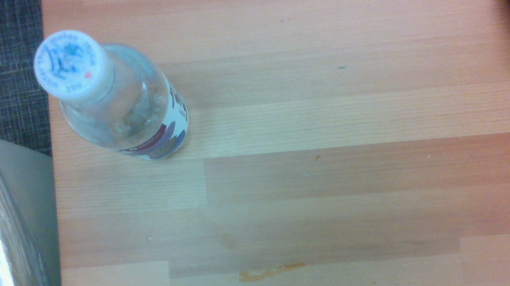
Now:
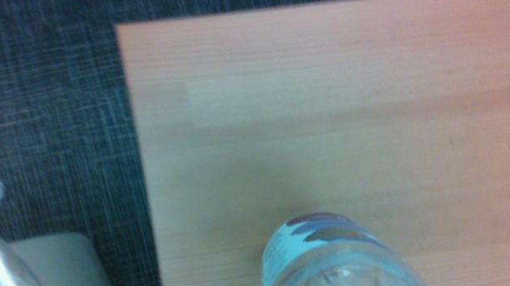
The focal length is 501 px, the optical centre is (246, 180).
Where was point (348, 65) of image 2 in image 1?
out of view
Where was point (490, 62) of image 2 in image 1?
out of view
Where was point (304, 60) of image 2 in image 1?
out of view
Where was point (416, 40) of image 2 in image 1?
out of view
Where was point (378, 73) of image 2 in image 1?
out of view
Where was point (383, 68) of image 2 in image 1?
out of view
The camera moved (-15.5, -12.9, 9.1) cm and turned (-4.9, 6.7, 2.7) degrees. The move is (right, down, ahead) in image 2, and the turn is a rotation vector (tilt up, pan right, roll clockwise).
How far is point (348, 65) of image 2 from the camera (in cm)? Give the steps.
Match in image 1: out of view, so can't triangulate
Depth by eye ≈ 27.9 cm
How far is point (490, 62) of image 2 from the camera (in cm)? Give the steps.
Match in image 1: out of view, so can't triangulate
Depth by eye ≈ 28.5 cm
